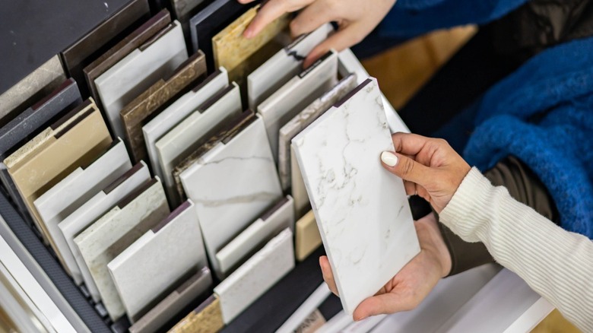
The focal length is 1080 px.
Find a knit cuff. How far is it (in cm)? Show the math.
Location: (468, 206)
Edges: (458, 235), (480, 172)
Apparent size = √((480 − 458)² + (235 − 172)²) = 67 px
Actual size ≈ 6.4 cm
Depth = focal length × actual size ÷ apparent size = 1080 × 6.4 ÷ 67 = 103.2 cm
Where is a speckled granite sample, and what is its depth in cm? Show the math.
Location: (119, 237)
Edges: (96, 286), (154, 178)
Apparent size = √((154 − 96)² + (286 − 178)²) = 123 px
Actual size ≈ 11.7 cm
Depth = focal length × actual size ÷ apparent size = 1080 × 11.7 ÷ 123 = 102.7 cm
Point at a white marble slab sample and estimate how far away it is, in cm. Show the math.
Location: (356, 195)
Edges: (344, 99), (372, 295)
Apparent size = √((372 − 344)² + (295 − 99)²) = 198 px
Actual size ≈ 18.8 cm
Depth = focal length × actual size ÷ apparent size = 1080 × 18.8 ÷ 198 = 102.5 cm
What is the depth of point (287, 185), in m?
1.156
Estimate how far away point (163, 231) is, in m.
1.035
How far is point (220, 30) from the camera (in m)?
1.056
